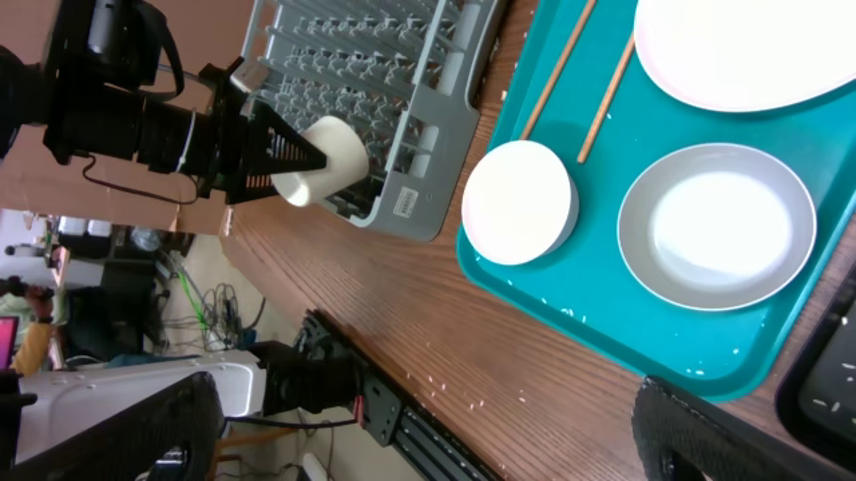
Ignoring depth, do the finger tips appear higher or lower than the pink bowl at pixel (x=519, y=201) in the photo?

Lower.

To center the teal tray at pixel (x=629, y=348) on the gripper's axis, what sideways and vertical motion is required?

0.176 m right / 0.171 m down.

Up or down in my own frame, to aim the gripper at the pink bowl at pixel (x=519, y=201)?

Down.

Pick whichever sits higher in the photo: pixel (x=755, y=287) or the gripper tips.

Pixel (x=755, y=287).

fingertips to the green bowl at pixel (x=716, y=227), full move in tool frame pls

0.227 m right / 0.061 m down / 0.240 m forward.

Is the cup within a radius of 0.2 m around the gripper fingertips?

No.

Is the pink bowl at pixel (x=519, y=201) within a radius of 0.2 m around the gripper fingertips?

No.

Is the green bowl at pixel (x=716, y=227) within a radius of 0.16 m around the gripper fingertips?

No.

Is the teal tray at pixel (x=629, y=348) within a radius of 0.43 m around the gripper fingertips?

Yes.

